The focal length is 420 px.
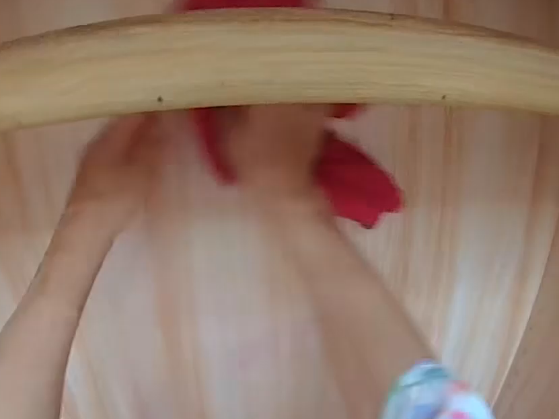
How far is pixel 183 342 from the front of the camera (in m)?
0.46

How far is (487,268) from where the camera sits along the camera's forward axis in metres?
0.49

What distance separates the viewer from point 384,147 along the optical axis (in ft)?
1.35

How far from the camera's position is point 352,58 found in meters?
0.13

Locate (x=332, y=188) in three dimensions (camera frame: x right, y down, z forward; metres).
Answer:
(0.048, -0.020, 0.375)

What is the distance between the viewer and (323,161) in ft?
1.23

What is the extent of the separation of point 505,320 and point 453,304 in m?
0.11

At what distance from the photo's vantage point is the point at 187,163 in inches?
14.88

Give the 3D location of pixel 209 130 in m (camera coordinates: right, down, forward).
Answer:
(-0.059, -0.069, 0.349)

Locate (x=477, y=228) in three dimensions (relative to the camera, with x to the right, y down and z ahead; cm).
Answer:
(24.2, 1.8, 46.5)

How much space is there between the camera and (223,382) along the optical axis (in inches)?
19.34

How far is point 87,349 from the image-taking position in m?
0.44

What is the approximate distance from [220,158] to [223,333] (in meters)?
0.21

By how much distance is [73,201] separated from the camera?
26.9cm

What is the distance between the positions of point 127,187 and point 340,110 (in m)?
0.20
